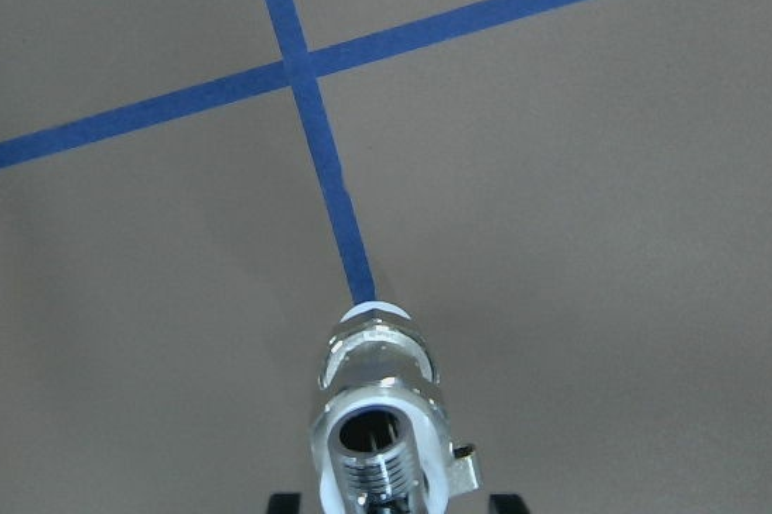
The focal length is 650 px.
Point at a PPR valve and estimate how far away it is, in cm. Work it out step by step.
Pixel: (386, 458)
Endpoints: (313, 423), (442, 401)
Span in pixels = √((442 − 313)² + (423 − 401)²) = 131 px
Physical span ≈ 3.7 cm
Distance = focal length × physical span ÷ span in pixels = 650 × 3.7 ÷ 131 = 18.4 cm
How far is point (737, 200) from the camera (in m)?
0.242
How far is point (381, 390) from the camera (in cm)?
18.1
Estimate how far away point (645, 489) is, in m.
0.263
